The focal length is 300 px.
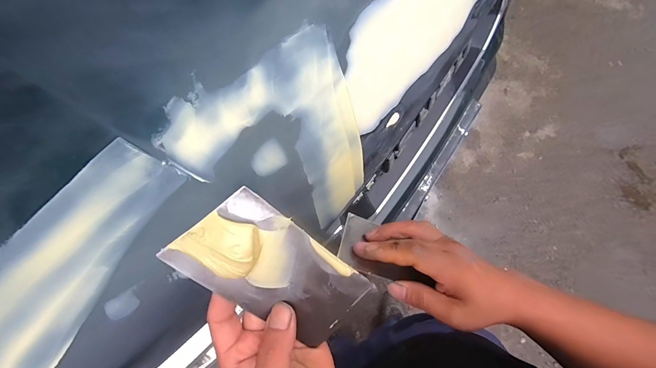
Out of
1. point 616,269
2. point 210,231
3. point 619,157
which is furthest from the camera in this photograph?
point 619,157

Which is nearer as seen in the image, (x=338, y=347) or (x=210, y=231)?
(x=210, y=231)

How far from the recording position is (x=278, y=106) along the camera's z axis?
0.339 m

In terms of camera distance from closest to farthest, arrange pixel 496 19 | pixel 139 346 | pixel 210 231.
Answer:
1. pixel 210 231
2. pixel 139 346
3. pixel 496 19

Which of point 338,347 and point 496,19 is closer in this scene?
point 338,347

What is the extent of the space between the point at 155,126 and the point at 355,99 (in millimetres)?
226

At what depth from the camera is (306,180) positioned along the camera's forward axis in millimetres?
356

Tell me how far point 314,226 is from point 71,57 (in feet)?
1.025

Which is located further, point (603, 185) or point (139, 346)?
point (603, 185)

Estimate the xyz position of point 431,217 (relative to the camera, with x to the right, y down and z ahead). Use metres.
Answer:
(0.459, 0.148, 1.343)

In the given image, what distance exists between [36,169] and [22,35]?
0.456 ft

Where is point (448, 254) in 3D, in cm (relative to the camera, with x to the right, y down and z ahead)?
(10.8, 6.3, 27.1)

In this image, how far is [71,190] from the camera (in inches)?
11.78

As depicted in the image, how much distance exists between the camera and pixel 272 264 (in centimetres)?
20.9

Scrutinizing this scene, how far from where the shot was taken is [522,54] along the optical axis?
1.662m

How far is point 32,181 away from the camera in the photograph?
298 mm

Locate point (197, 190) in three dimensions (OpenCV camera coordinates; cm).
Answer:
(-13.7, 0.7, 31.5)

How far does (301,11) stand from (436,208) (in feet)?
3.858

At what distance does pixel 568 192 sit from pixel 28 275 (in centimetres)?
183.0

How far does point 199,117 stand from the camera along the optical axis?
321 millimetres

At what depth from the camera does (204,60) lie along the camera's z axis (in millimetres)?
327

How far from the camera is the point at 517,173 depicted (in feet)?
4.792

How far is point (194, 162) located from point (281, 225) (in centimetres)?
16.6
